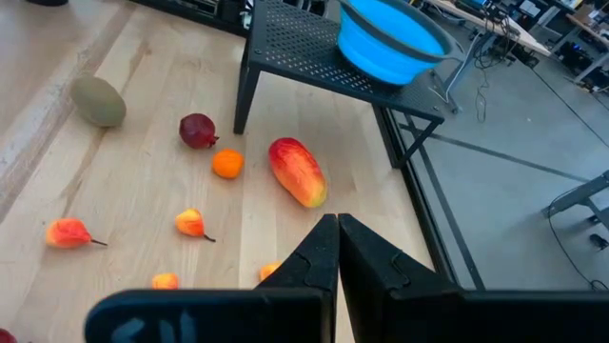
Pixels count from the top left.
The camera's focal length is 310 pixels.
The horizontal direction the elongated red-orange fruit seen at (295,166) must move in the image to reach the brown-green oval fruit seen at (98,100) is left.
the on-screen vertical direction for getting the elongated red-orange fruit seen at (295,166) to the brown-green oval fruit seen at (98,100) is up
